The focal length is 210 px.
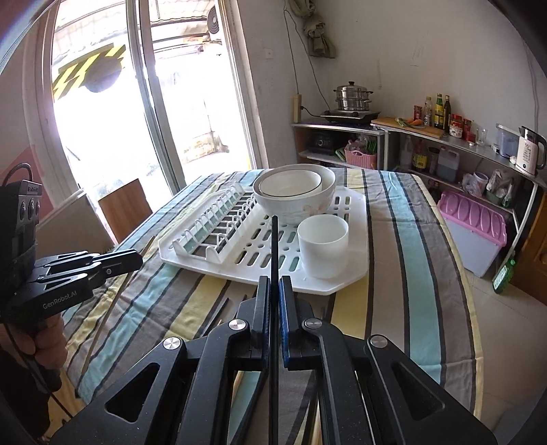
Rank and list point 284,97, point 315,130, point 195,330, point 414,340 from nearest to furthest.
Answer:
1. point 414,340
2. point 195,330
3. point 284,97
4. point 315,130

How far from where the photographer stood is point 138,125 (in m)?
0.97

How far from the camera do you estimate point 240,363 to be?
6.5 cm

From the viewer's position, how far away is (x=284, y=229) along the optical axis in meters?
0.39

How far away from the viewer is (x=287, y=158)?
161.6cm

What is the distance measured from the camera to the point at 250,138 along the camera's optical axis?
1441 mm

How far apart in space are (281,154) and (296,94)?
497 mm

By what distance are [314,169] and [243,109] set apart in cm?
119.2

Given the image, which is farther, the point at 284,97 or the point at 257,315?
the point at 284,97

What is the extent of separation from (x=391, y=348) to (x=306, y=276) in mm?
226

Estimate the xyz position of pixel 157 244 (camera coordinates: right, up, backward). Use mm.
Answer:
(-259, -33, -428)

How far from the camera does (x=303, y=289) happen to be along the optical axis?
0.26 metres

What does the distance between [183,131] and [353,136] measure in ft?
5.06

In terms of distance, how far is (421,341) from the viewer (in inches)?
6.96

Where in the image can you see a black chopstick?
(274, 246)

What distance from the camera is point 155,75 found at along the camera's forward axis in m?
0.83

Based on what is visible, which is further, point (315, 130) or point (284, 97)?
point (315, 130)

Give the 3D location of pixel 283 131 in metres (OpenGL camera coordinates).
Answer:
(0.089, 0.745, -1.479)
